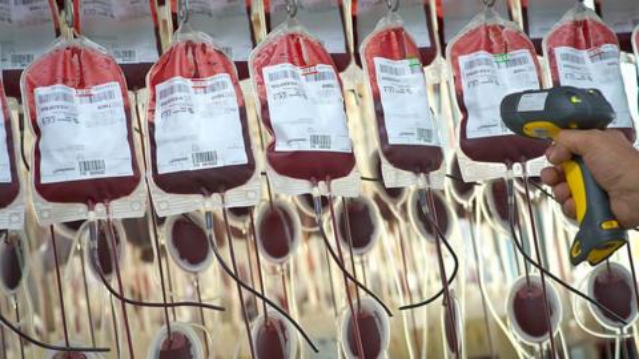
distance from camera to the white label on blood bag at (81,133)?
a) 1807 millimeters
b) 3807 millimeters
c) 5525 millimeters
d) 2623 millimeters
a
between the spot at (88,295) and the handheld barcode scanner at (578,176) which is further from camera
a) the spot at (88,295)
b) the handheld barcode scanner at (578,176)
a
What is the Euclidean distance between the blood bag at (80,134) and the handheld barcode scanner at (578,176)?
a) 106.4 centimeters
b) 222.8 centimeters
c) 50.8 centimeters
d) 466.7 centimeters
c
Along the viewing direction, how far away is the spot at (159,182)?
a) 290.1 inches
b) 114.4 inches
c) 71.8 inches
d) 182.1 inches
c
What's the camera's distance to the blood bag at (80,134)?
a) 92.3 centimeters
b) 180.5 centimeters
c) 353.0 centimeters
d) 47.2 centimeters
b
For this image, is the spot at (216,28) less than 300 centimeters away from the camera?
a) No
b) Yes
b
